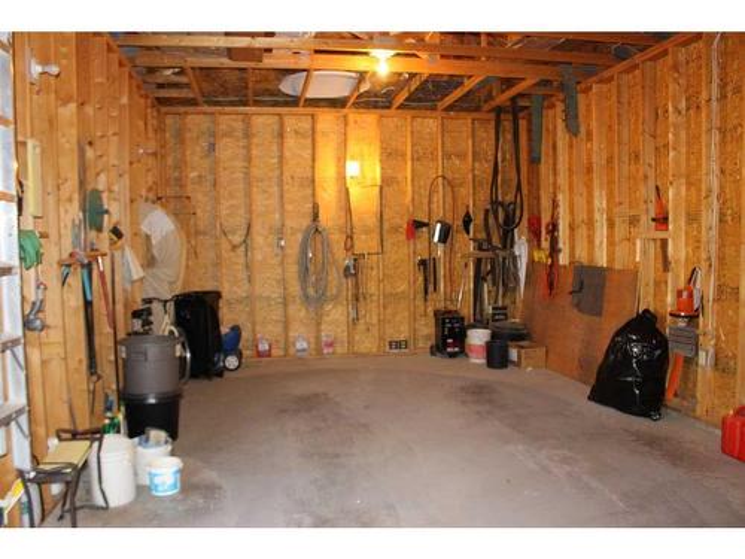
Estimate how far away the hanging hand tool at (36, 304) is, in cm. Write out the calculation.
Edges: (38, 280), (37, 332)
Real size across the view ≈ 26.2 cm
Size in the image = √((38 − 37)² + (332 − 280)²) = 52 px
Focal length ≈ 620 px
Depth = focal length × real size / size in the image = 620 × 26.2 / 52 = 312.4 cm
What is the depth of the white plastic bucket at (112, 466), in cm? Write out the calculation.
Edges: (110, 433), (114, 508)
Real size across the view ≈ 39.1 cm
Size in the image = √((114 − 110)² + (508 − 433)²) = 75 px
Depth = focal length × real size / size in the image = 620 × 39.1 / 75 = 323.2 cm
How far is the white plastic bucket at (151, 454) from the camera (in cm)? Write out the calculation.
Edges: (146, 434), (146, 485)
Real size across the view ≈ 29.4 cm
Size in the image = 485 − 434 = 51 px
Depth = focal length × real size / size in the image = 620 × 29.4 / 51 = 357.4 cm
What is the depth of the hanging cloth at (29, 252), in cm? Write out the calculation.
Edges: (29, 229), (30, 269)
Real size across the view ≈ 19.9 cm
Size in the image = √((30 − 29)² + (269 − 229)²) = 40 px
Depth = focal length × real size / size in the image = 620 × 19.9 / 40 = 308.4 cm
